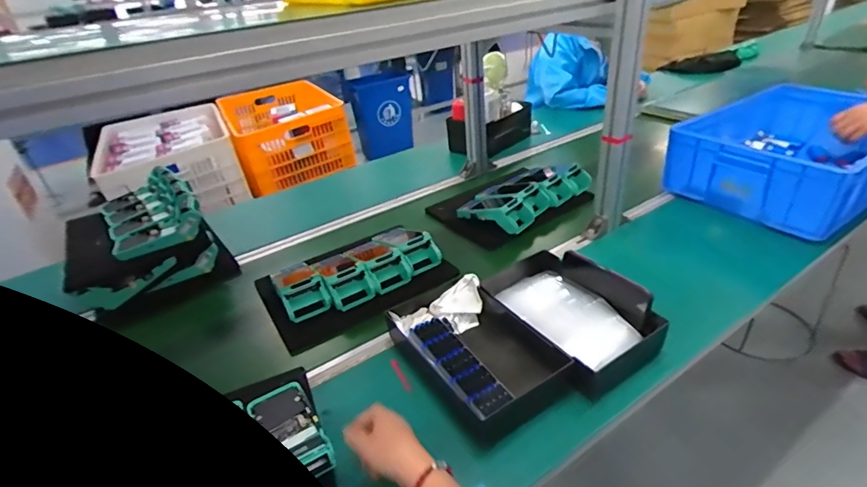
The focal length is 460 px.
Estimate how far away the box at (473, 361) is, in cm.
69.0
